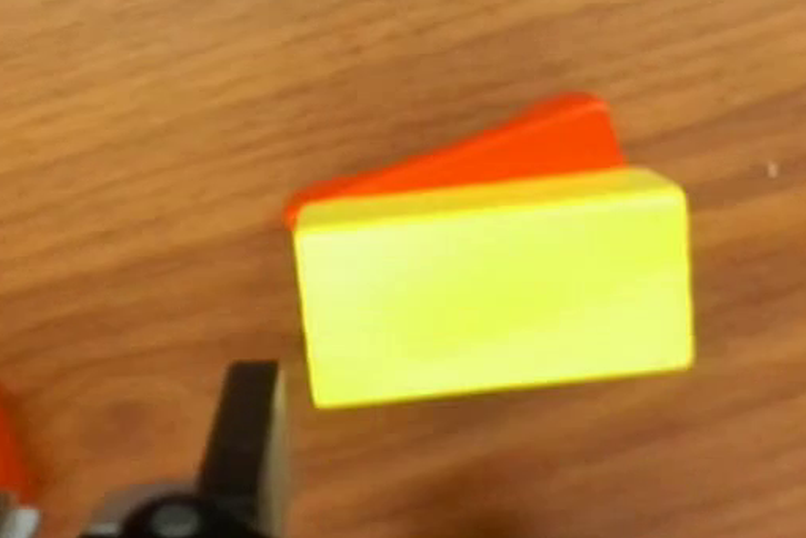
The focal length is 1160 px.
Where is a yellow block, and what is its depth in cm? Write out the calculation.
Pixel: (495, 287)
Edge pixels: (302, 306), (687, 266)
Apparent size = √((687 − 302)² + (306 − 266)²) = 387 px
Real size ≈ 6.0 cm
Depth = focal length × real size / apparent size = 1160 × 6.0 / 387 = 18.0 cm
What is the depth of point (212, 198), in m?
0.230
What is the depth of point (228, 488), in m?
0.123
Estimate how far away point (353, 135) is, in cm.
22.8
